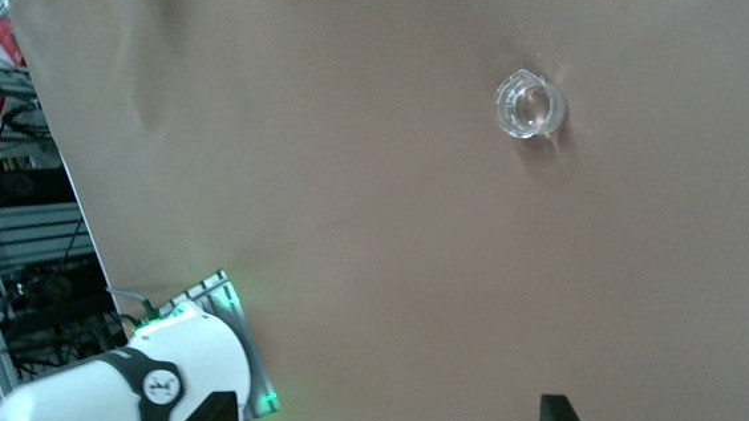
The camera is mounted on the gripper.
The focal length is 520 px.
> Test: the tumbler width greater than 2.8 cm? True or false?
True
